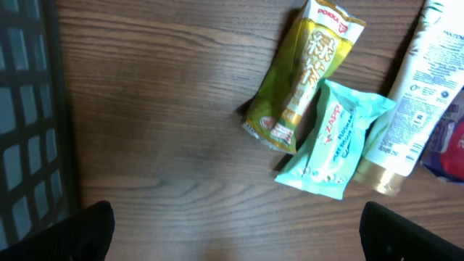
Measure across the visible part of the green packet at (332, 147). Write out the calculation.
Actual span ≈ 11.8 cm
Edges: (311, 192), (359, 91)
Span in the image = √((359 - 311)² + (192 - 91)²) = 112 px
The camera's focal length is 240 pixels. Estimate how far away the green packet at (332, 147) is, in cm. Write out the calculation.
Depth = focal length × actual span / span in the image = 240 × 11.8 / 112 = 25.3 cm
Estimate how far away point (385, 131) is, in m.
0.235
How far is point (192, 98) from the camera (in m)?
0.241
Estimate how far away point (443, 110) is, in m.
0.222
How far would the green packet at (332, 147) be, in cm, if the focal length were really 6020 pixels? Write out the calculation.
Depth = focal length × actual span / span in the image = 6020 × 11.8 / 112 = 634.2 cm
